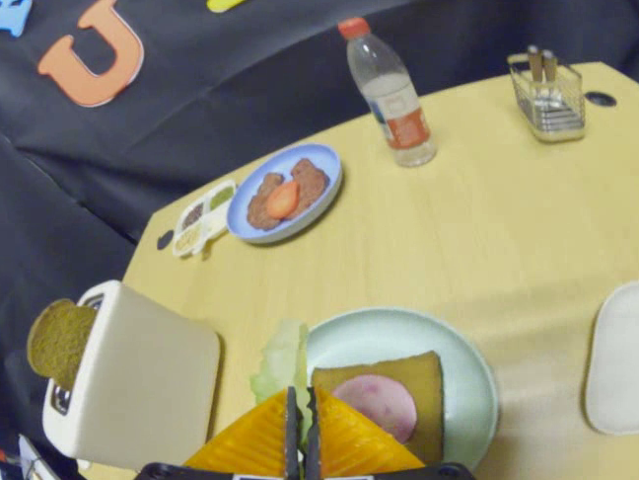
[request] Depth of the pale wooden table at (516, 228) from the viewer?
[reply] 28.0 centimeters.
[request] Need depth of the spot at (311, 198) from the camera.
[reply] 43.8 centimeters.
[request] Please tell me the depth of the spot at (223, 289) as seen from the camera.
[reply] 43.3 centimeters from the camera.
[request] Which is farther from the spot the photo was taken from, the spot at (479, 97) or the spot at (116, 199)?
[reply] The spot at (116, 199) is the farther one.
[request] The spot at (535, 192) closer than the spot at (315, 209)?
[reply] Yes.
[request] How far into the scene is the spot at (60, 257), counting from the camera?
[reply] 77.7 centimeters.
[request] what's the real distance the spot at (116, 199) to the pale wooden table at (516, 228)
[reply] It comes to 100.8 centimeters.
